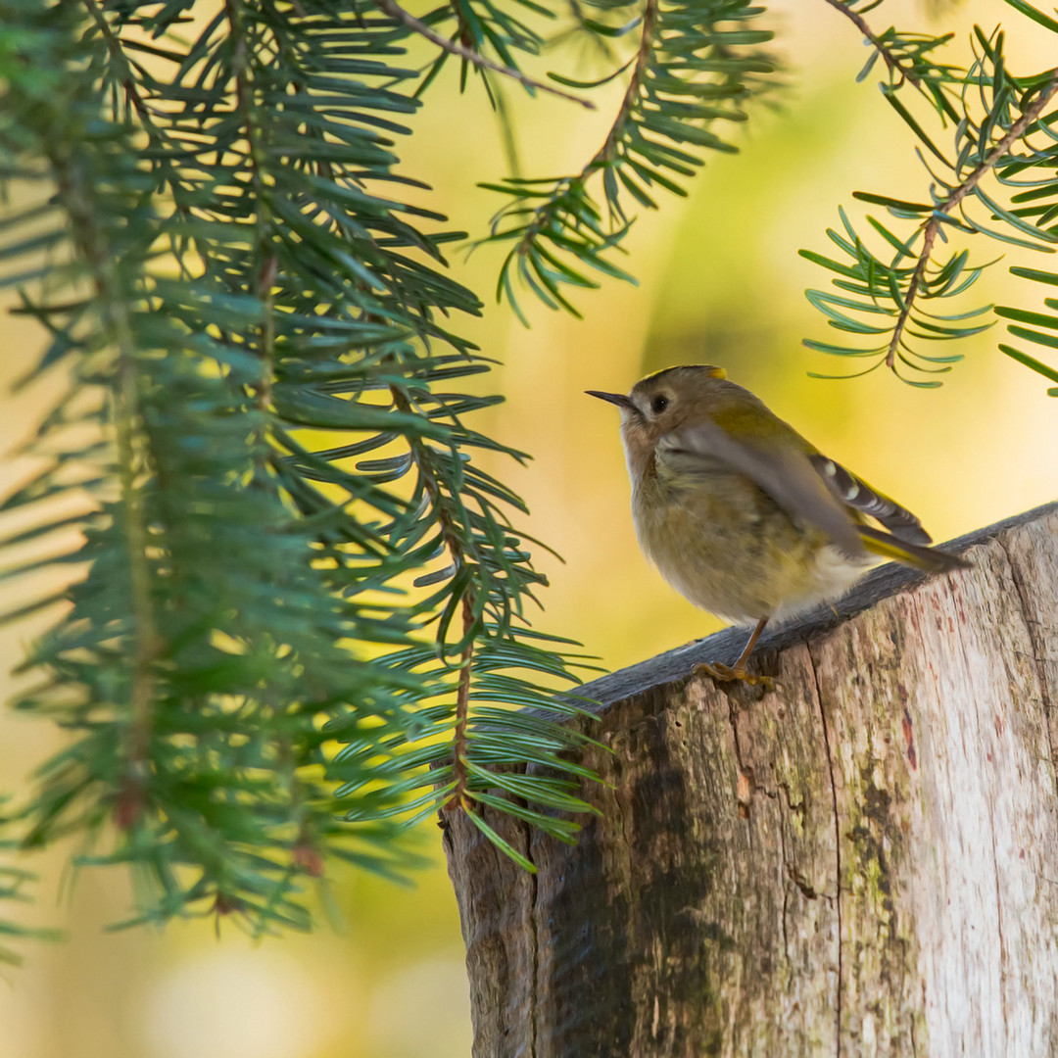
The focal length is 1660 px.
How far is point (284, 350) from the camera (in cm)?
21.1
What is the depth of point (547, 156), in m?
0.46
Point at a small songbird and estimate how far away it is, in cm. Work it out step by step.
Pixel: (749, 504)
Opposite edges: (587, 391), (942, 571)
Apparent size = sqrt((942 - 587)^2 + (571 - 391)^2) = 398 px
Physical size: about 8.9 cm
Distance = focal length * physical size / apparent size = 1660 * 8.9 / 398 = 37.1 cm
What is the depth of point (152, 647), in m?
0.18
